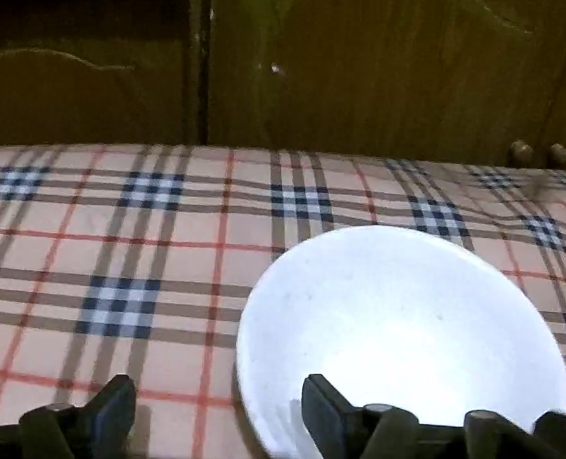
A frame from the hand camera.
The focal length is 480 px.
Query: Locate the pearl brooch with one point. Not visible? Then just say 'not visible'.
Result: not visible
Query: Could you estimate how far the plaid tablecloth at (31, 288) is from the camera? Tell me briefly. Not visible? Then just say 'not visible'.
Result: Relative to the camera, the plaid tablecloth at (31, 288) sits at a depth of 232 mm.
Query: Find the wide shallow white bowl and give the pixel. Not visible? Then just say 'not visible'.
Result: (400, 339)
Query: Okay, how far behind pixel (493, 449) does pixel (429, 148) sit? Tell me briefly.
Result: Compared with pixel (493, 449), pixel (429, 148) is farther from the lens by 407 mm.
